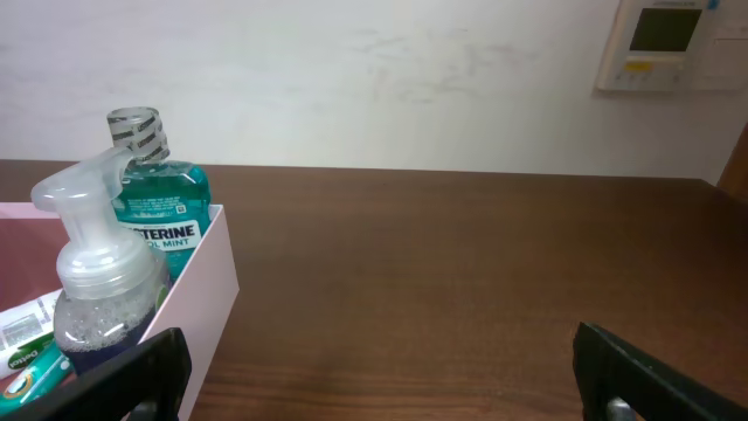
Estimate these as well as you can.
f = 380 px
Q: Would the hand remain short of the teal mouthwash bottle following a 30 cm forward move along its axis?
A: nope
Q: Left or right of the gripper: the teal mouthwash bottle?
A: left
